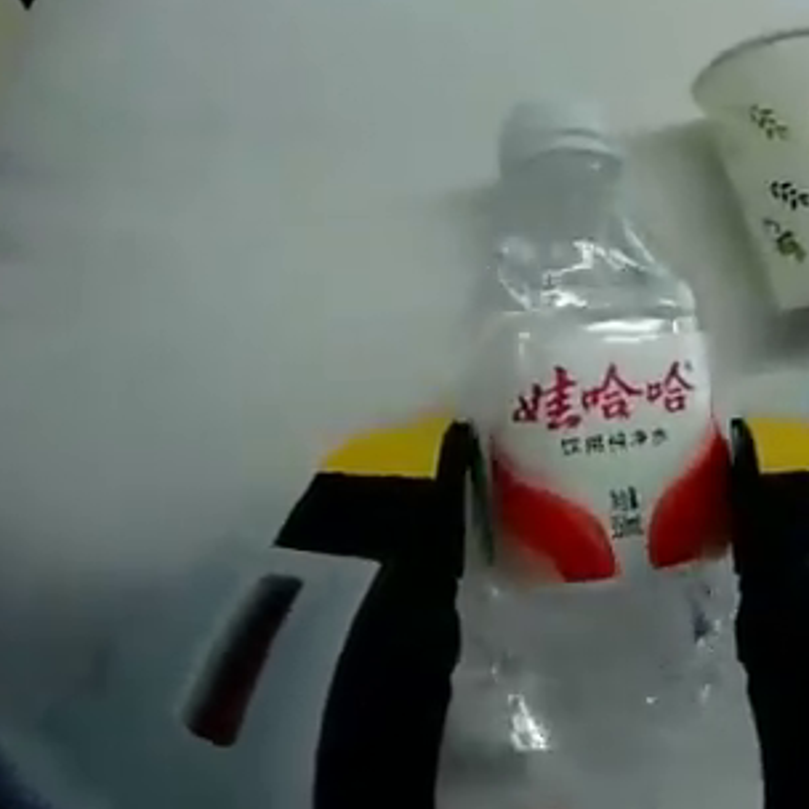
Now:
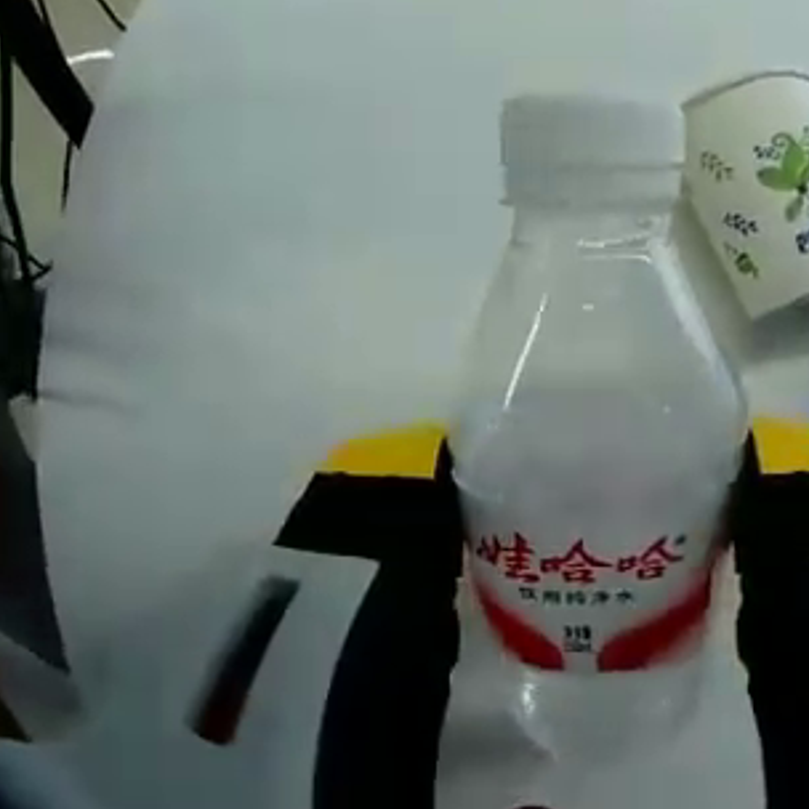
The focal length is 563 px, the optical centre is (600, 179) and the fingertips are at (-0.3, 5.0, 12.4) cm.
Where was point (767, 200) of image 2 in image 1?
out of view
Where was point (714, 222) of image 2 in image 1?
[755, 190]
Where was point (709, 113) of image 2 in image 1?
[762, 61]
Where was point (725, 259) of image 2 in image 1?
[760, 237]
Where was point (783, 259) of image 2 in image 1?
out of view
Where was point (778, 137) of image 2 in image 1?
out of view
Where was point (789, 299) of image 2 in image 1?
out of view
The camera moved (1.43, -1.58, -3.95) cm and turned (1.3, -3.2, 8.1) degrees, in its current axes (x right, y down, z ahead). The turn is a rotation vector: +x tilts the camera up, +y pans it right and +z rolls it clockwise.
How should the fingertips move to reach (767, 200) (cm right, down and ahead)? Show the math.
In image 1: out of view, so can't triangulate
Depth by eye ≈ 18.7 cm
Right of the camera ≈ 5.7 cm
Down from the camera ≈ 0.7 cm
From the fingertips = (right, down, depth) − fingertips = (5.7, 0.7, 18.7) − (-0.3, 5.0, 12.4) = (6.0, -4.3, 6.3) cm
Would the fingertips close on that exact spot? no
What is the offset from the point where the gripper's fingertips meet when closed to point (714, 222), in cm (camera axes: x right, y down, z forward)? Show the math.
In image 1: (755, 190)
Lens distortion: small
With the camera's turn undone = (755, 190) rotated by (-1.3, 3.2, -8.1) degrees = (790, 178)
Shift in x = 790 − 714 = 76 px
Pixels from centre = 790 − 600 = 190 px
Depth = (focal length × move right − pixels from centre × move ahead) / shift = (563 × 1.43 − 190 × (-3.95)) / 76 = (805.09 − (-750.5)) / 76 = 1555.59 / 76 = 20.5 cm
Right of the camera = (x − centre x) × depth / focal length = (714 − 600) × 20.5 / 563 = 4.2 cm
Down from the camera = (y − centre y) × depth / focal length = (222 − 179) × 20.5 / 563 = 1.6 cm
From the fingertips = (right, down, depth) − fingertips = (4.2, 1.6, 20.5) − (-0.3, 5.0, 12.4) = (4.5, -3.4, 8.1) cm
Would the fingertips close on that exact spot? no
